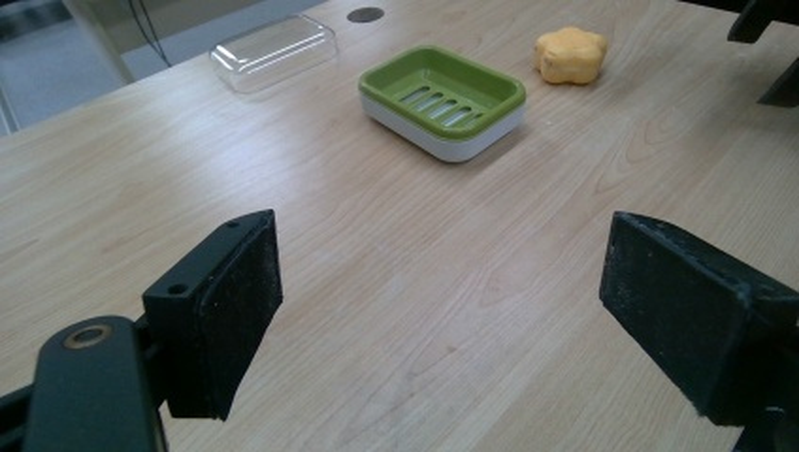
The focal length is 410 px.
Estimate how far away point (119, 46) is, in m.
1.26
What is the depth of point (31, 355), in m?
0.26
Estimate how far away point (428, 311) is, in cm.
24.6
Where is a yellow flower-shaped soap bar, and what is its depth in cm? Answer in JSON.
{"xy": [570, 49], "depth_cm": 36.4}
